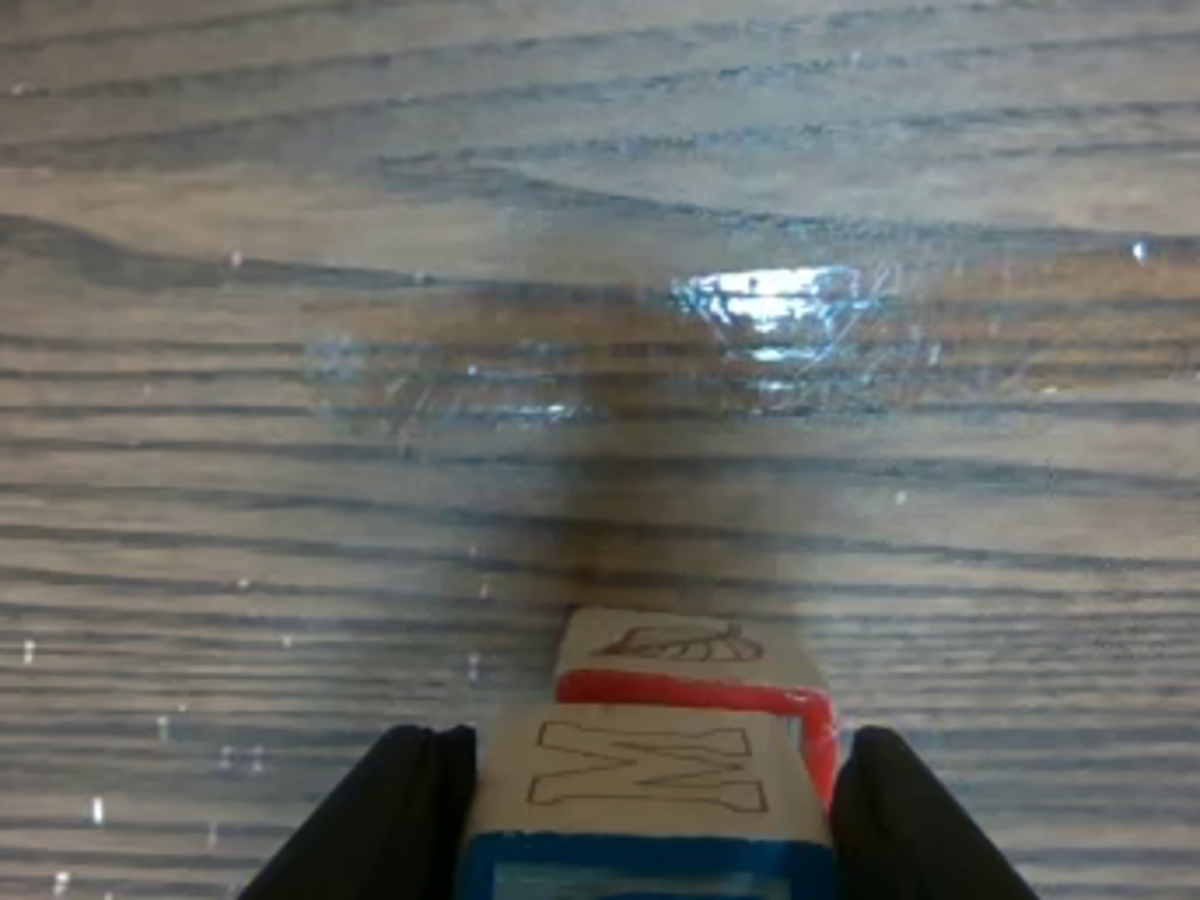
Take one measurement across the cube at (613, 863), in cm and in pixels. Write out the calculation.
True size ≈ 2.5 cm
Edges: (463, 863), (830, 863)
Size in the image = 830 - 463 = 367 px
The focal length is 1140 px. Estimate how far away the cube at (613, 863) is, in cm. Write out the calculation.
Distance from the camera = focal length * true size / size in the image = 1140 * 2.5 / 367 = 7.8 cm
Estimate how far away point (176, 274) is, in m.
0.149
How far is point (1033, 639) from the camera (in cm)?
14.6
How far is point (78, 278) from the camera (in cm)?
14.9
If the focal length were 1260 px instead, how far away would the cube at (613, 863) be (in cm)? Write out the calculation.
Distance from the camera = focal length * true size / size in the image = 1260 * 2.5 / 367 = 8.6 cm
